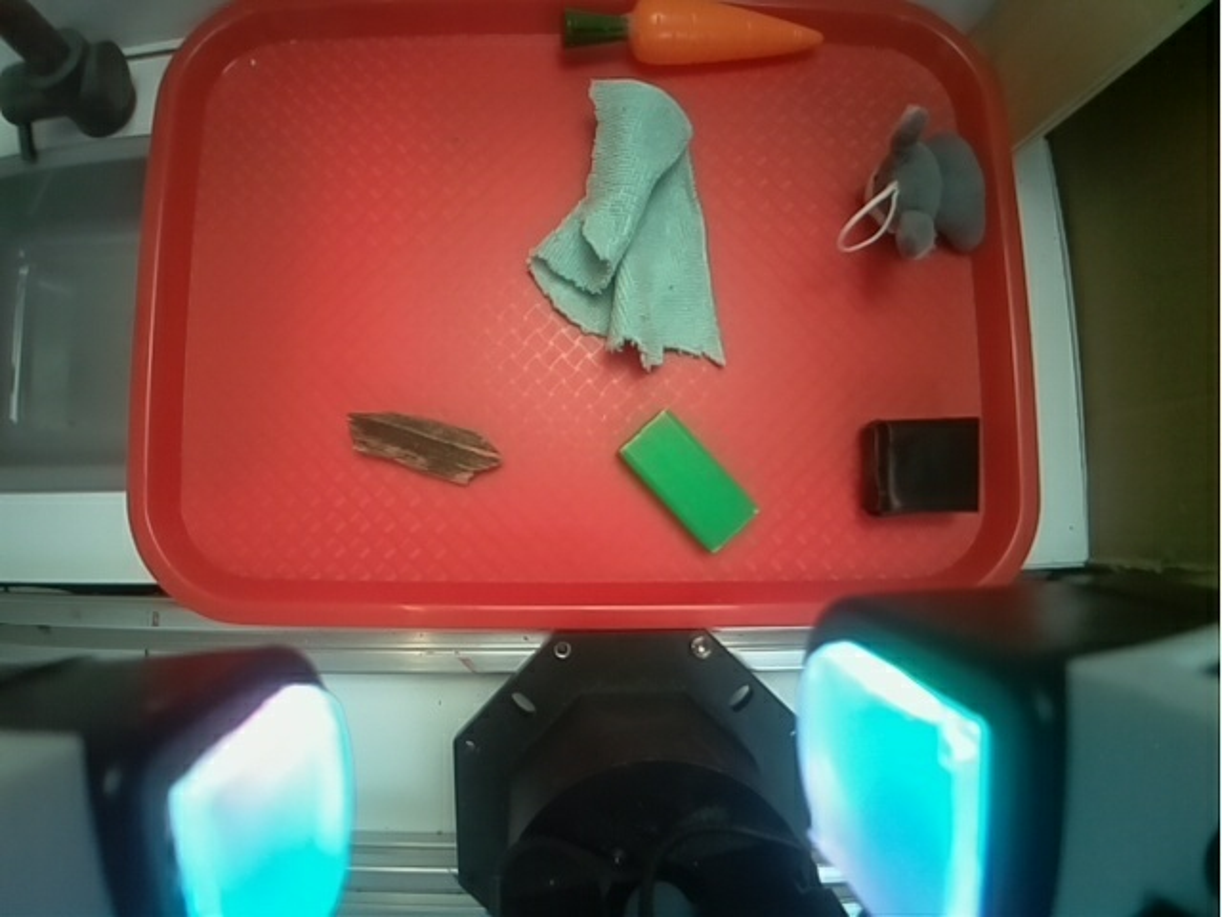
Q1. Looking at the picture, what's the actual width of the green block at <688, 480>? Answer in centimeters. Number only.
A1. 3.1

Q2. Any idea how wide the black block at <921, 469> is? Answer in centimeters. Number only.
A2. 5.1

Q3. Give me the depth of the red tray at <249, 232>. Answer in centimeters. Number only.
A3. 29.9

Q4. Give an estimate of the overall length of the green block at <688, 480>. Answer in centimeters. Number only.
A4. 6.3

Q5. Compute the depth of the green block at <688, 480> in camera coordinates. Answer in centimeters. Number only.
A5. 28.7

